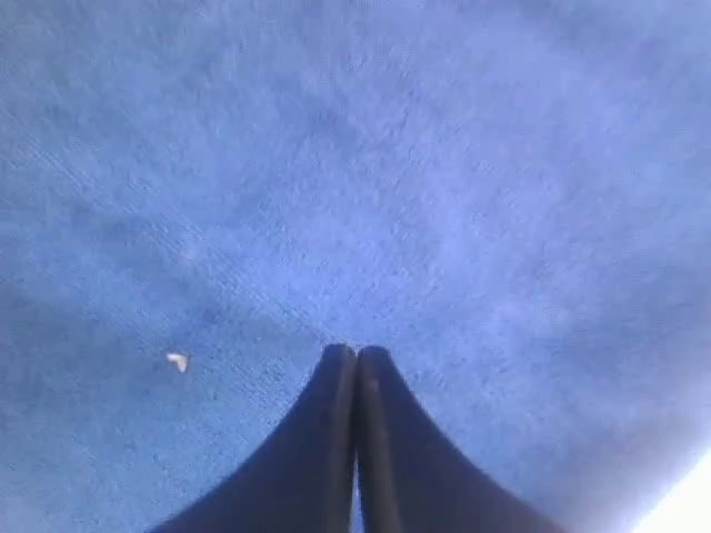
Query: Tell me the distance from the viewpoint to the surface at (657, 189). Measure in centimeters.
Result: around 14.6 centimeters
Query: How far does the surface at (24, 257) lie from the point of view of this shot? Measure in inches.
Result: around 5.5 inches
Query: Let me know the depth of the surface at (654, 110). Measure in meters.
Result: around 0.144 meters
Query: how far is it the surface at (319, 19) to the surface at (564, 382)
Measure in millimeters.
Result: around 115 millimeters
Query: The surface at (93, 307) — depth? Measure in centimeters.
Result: around 14.2 centimeters
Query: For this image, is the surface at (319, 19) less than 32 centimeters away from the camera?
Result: yes
